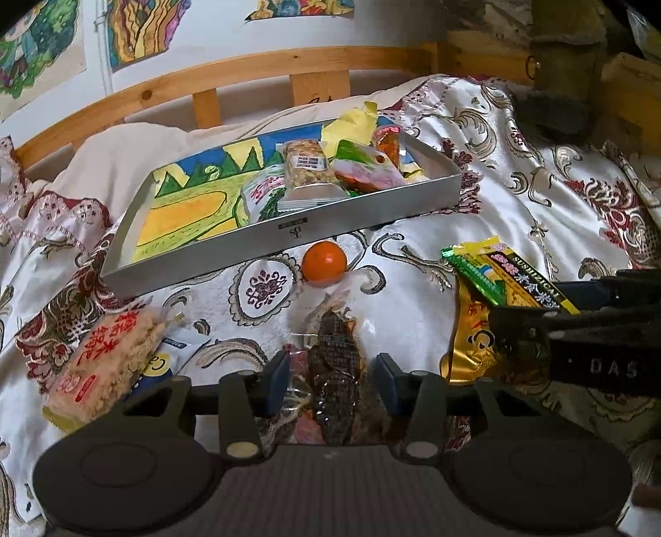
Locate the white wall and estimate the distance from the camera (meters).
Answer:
[372,37], 0.516 meters

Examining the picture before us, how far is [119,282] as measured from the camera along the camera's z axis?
22.8cm

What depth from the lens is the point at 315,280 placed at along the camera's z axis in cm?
22.6

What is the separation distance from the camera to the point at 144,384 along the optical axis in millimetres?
157

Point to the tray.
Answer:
[264,247]

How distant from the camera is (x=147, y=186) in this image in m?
0.37

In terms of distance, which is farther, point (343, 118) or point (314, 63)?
point (314, 63)

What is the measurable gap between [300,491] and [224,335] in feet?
0.56

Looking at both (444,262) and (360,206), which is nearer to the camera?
(444,262)

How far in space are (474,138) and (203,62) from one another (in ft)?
1.70

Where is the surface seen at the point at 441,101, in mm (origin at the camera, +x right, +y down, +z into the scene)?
(178, -308, 416)

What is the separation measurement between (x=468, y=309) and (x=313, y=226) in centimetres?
14.1

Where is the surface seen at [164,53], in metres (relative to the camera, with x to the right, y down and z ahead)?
(-0.331, -0.461, 0.400)

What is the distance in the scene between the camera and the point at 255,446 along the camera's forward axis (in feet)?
0.20

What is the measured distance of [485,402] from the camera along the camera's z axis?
78mm

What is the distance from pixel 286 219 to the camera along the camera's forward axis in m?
0.24

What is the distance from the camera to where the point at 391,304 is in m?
0.18

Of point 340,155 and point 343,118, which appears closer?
point 340,155

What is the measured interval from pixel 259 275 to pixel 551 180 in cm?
32.2
